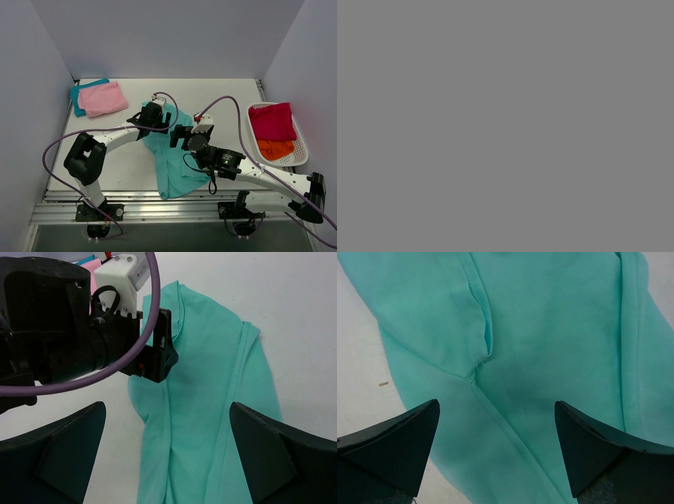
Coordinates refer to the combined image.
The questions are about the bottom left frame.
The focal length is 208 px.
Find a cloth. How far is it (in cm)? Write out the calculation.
Pixel: (210, 383)
Edges: (129, 392), (275, 392)
Size in the image = 275 - 129 = 146 px
Real size ~ 28.0 cm
Distance = focal length * real size / size in the image = 208 * 28.0 / 146 = 39.9 cm
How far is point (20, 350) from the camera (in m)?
0.18
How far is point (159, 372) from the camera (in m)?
0.29
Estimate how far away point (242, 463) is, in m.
0.12
